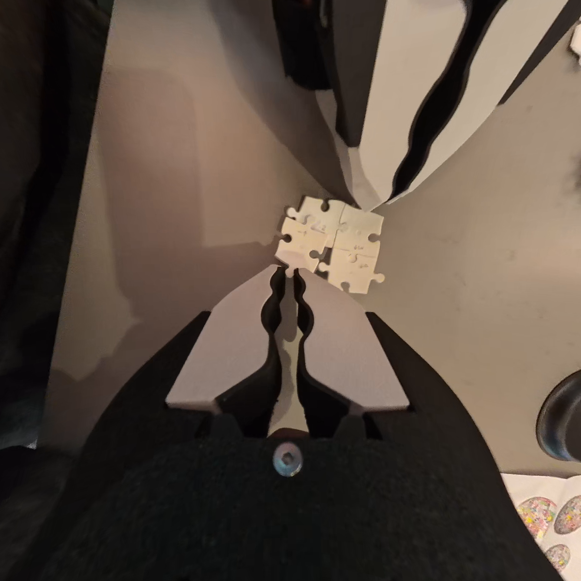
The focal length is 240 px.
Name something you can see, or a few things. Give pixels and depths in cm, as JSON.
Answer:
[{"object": "desk", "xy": [471, 251], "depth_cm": 17.1}]

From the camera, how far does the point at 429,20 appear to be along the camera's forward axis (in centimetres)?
6.3

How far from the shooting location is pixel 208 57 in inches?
5.10

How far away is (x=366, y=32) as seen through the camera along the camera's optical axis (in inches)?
2.41

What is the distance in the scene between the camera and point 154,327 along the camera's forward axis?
0.500 feet

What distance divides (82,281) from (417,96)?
18.4 centimetres

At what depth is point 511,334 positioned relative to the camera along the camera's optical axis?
0.19m

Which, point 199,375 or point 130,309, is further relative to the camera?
point 130,309

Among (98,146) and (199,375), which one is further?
(98,146)

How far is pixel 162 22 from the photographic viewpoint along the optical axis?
0.12 metres

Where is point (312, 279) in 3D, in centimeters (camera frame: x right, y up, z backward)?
(1.0, 0.5, -11.3)

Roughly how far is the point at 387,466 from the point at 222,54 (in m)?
0.19

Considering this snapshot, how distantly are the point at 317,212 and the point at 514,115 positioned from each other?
14.3 cm

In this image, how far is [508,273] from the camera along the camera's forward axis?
178 mm

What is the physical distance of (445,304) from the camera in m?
0.18

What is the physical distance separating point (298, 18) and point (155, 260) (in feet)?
0.42

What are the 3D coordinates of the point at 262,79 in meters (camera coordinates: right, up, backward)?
(-0.016, 0.117, -0.135)

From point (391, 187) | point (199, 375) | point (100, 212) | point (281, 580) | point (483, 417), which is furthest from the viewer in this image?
point (483, 417)
